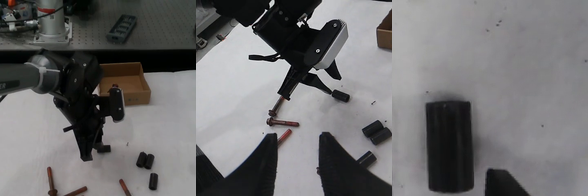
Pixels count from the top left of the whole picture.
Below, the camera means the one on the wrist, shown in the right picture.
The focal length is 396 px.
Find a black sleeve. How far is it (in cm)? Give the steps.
Pixel: (449, 146)
Endpoints: (448, 100), (451, 192)
Size in the image = sqrt((451 - 448)^2 + (192 - 100)^2) = 92 px
Real size ≈ 3.4 cm
Distance = focal length * real size / size in the image = 396 * 3.4 / 92 = 14.6 cm
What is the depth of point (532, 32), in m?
0.156
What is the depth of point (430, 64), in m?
0.161
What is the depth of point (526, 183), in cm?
15.6
